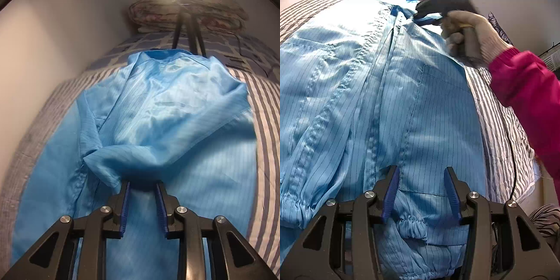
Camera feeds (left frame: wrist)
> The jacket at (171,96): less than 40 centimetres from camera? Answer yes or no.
yes
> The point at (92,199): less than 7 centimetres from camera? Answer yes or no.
no
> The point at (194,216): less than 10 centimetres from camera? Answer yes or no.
yes
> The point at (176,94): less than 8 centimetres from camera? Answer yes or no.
no
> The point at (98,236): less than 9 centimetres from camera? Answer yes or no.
yes
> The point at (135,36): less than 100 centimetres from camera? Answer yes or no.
yes
